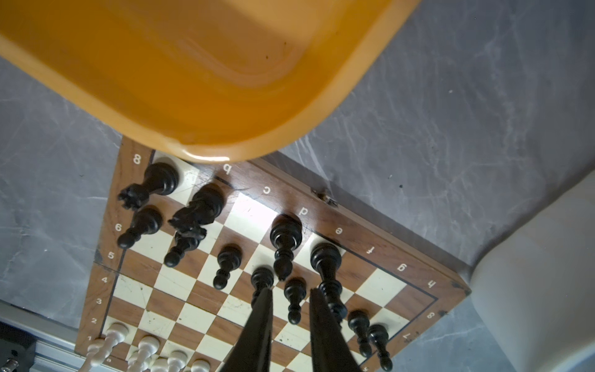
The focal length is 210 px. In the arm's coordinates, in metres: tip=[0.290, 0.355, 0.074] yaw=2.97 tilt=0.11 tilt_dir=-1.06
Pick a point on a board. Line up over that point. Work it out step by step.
Board: pixel (168, 304)
Where the gripper would land: (290, 276)
Error right in the image ≈ -0.096 m
Error up in the image ≈ -0.061 m
Image right, in the arm's axes = (cos(yaw), sin(yaw)) = (cos(2.97), sin(2.97)) = (-0.985, 0.171)
Image up, in the arm's axes = (-sin(yaw), cos(yaw)) = (-0.171, -0.985)
Move = error right × image right + error up × image up = -0.096 × (-0.985, 0.171) + (-0.061) × (-0.171, -0.985) = (0.105, 0.044) m
New position = tip + move = (0.290, 0.355) + (0.105, 0.044) = (0.395, 0.399) m
Length of the move = √(0.105² + 0.044²) = 0.114 m
Lined up already (within 0.02 m)? 0.114 ≥ 0.02, so no
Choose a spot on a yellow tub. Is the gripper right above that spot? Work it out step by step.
Yellow tub: pixel (213, 79)
Where the gripper would land: (290, 276)
Error right in the image ≈ -0.042 m
Error up in the image ≈ 0.087 m
Image right, in the arm's axes = (cos(yaw), sin(yaw)) = (cos(2.97), sin(2.97)) = (-0.985, 0.171)
Image up, in the arm's axes = (-sin(yaw), cos(yaw)) = (-0.171, -0.985)
Move = error right × image right + error up × image up = -0.042 × (-0.985, 0.171) + 0.087 × (-0.171, -0.985) = (0.026, -0.093) m
New position = tip + move = (0.290, 0.355) + (0.026, -0.093) = (0.316, 0.262) m
Length of the move = √(0.026² + (-0.093)²) = 0.097 m
Lined up (within 0.02 m)? 0.097 ≥ 0.02, so no
